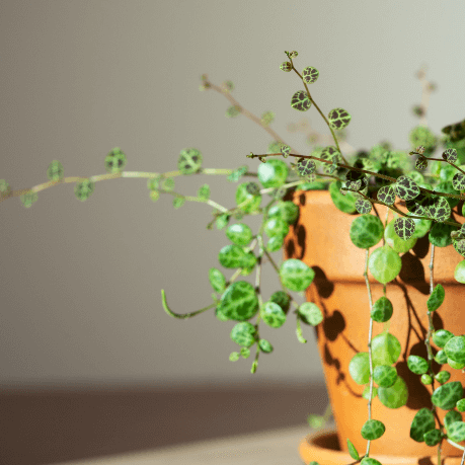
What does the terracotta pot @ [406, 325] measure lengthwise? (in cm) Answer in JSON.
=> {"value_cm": 9}
